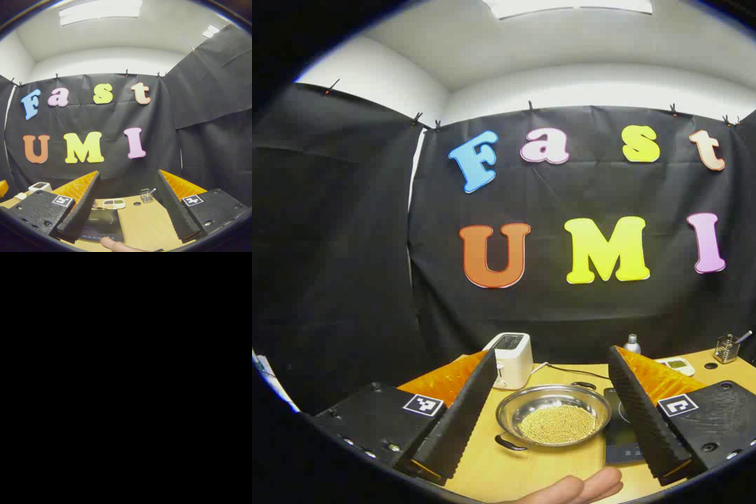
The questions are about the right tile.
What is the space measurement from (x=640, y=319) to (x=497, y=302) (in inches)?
23.57

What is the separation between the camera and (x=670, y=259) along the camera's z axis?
2.385 ft

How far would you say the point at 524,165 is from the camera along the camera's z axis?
3.137 feet

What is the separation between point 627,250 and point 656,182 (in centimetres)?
39.6

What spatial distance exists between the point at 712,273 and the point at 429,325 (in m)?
1.31

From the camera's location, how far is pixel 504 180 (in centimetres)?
96.8

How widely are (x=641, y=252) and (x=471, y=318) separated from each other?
788mm

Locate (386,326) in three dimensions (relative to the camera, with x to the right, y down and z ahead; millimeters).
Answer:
(-526, 343, 824)

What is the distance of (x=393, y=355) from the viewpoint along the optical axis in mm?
798

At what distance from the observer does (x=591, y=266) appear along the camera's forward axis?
2.764 feet

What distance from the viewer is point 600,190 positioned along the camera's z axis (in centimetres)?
85.8

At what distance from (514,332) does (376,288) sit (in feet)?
2.06

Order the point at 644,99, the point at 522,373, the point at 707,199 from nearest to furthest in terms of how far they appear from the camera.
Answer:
the point at 522,373 → the point at 707,199 → the point at 644,99

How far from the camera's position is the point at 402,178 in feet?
3.33

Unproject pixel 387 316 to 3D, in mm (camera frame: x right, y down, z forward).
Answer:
(-521, 298, 841)

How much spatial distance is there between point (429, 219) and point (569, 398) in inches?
38.67

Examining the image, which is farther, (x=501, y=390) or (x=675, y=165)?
(x=675, y=165)

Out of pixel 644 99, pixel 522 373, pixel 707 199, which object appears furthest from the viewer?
pixel 644 99

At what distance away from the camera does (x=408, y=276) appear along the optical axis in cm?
96.8

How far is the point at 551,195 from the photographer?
0.91 m

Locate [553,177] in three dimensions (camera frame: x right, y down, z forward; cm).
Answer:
(20.2, -37.0, 91.6)

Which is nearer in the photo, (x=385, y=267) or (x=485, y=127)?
(x=385, y=267)
